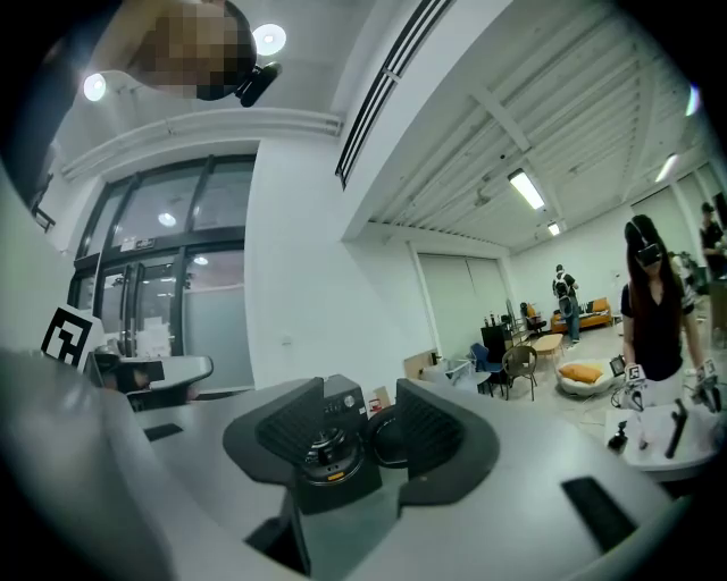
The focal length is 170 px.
In the actual world, the point at (376,279) is how far from the point at (314,330) (meters)? Use a full sentence. Answer: Measured point to point, the point at (376,279) and the point at (314,330) are 0.99 metres apart.
Is the point at (348,209) at less than 3.1 metres from the camera? Return a boolean. Answer: true
Which lies at the greater depth: the point at (230,378) or the point at (253,153)? Use a full sentence. Answer: In terms of distance to the camera, between the point at (230,378) and the point at (253,153) the larger belongs to the point at (253,153).
The point at (508,288) is how far from the camera (meters)? Use a full sentence. Answer: The point at (508,288) lies at roughly 3.99 metres from the camera.
Give me the depth of the point at (314,330). [meters] Use a full sentence. Answer: From the viewpoint of this photo, the point at (314,330) is 1.70 metres away.
